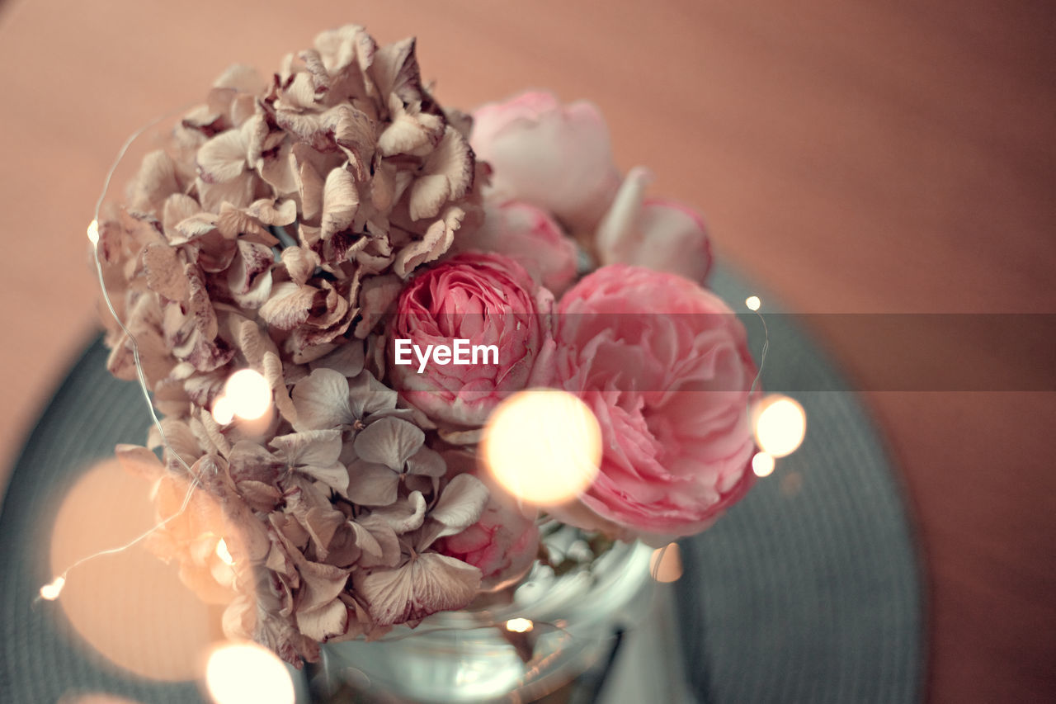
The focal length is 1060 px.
(1) Camera-to-pink rose seen at <657, 399> range? In centimetres, please. Round it. Format: JSON
Solution: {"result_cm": 31}
(2) Next: point <57, 547> or the flower bouquet, which is closer to the camera? Format: JSON
Solution: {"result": "flower bouquet"}
(3) What's the camera's distance to the dried hydrangea? In centimetres, please. Round it. Format: JSON
Solution: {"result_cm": 27}
(4) Give me the depth of point <439, 465>. In centimetres, please. Round it. Format: JSON
Solution: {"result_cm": 29}
(5) Are the camera and point <495, 551> separated by more than 20 cm? Format: JSON
Solution: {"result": true}
